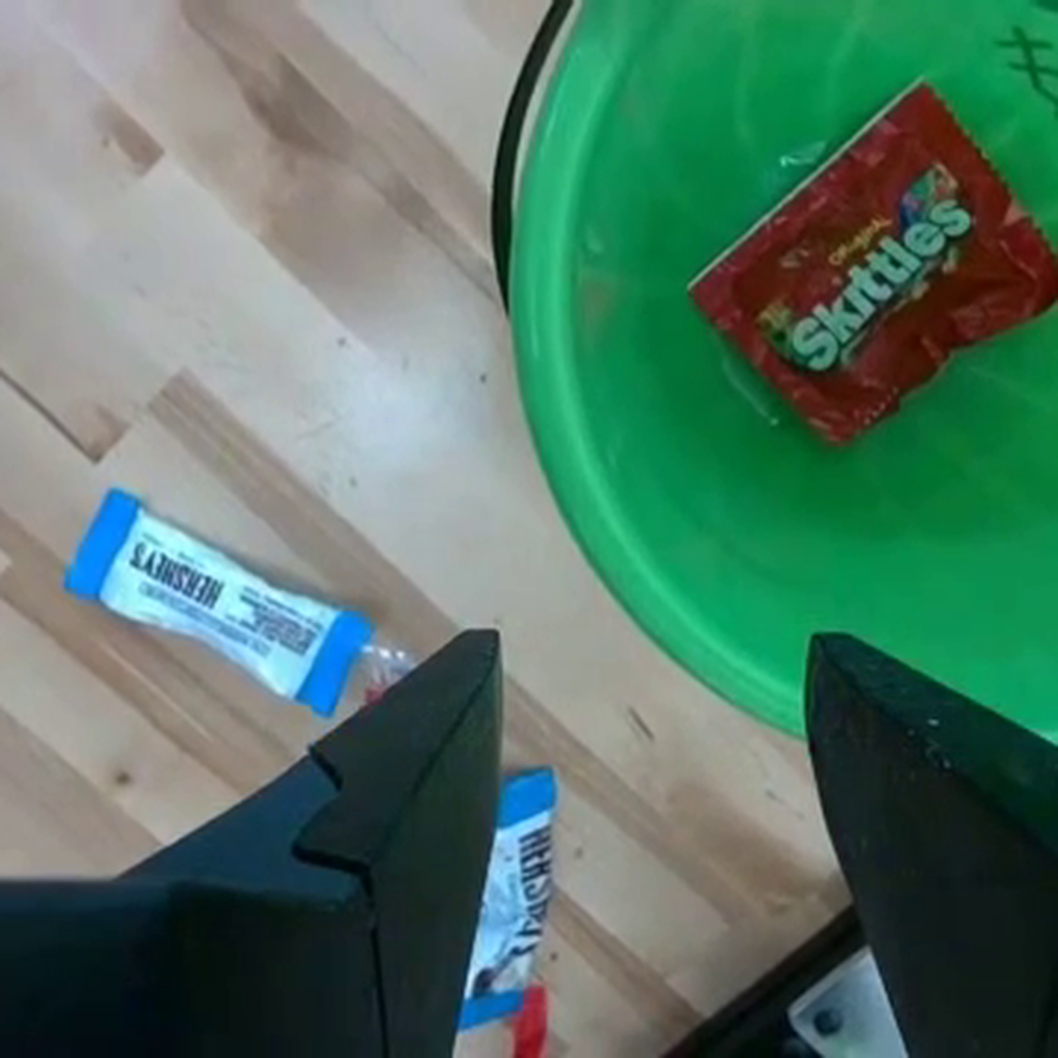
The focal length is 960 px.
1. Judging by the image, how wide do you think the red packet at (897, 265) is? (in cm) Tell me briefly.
For the red packet at (897, 265), the width is 8.0 cm.
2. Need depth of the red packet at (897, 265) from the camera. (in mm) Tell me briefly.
From the lens, the red packet at (897, 265) is about 263 mm away.
